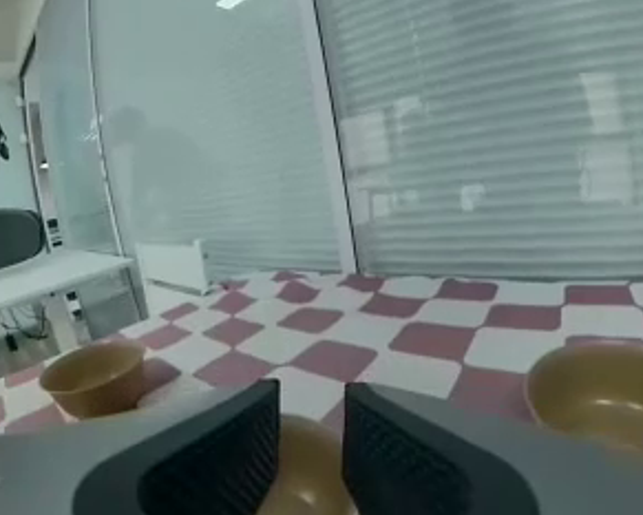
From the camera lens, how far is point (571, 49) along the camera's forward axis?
12.74 inches

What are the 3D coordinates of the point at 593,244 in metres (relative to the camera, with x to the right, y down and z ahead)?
(0.370, -0.011, 0.382)

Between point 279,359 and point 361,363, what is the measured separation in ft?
0.306

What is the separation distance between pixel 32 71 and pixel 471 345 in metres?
3.423

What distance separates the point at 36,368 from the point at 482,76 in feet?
2.517

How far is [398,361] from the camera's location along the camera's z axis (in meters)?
0.325

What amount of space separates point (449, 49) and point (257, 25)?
0.402 m

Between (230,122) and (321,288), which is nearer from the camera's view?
(321,288)

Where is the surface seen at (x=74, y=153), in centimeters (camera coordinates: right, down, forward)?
(-122.6, -48.9, 137.4)

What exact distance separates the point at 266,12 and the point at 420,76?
0.358m

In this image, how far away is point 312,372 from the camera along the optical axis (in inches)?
13.18

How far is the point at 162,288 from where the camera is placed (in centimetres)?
86.2

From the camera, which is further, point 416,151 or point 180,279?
point 180,279

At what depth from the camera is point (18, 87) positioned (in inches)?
84.00

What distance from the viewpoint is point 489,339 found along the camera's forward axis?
32.5 cm

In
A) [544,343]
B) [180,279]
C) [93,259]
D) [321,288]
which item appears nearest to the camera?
[544,343]

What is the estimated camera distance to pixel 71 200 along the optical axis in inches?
60.81

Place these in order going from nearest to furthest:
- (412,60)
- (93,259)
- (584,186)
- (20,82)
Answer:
(584,186)
(412,60)
(93,259)
(20,82)

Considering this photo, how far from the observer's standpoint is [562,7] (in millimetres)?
308

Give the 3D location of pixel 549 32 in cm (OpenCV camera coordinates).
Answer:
(30.3, -29.0, 33.1)

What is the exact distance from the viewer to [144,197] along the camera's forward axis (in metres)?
1.021

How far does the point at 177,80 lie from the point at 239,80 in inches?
9.94

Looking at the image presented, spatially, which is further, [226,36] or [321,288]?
[226,36]
